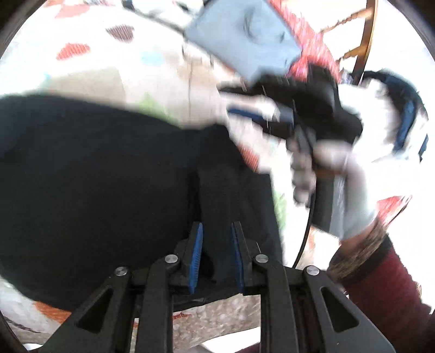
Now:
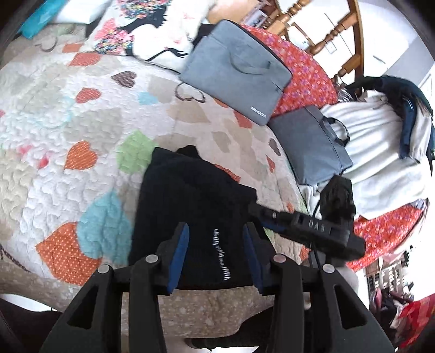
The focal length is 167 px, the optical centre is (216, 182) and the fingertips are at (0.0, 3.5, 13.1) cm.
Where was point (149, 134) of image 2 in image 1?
[161, 100]
